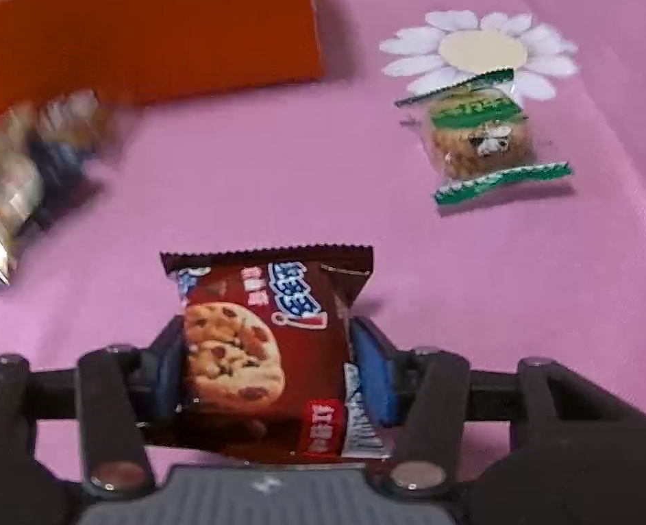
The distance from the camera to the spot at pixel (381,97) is 27.7 centimeters.
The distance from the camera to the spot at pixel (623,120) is 23.9 centimeters.
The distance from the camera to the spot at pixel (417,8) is 35.5 centimeters.
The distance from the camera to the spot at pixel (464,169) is 21.7 centimeters.
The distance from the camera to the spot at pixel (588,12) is 33.0 centimeters.
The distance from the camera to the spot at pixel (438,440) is 6.9 centimeters.
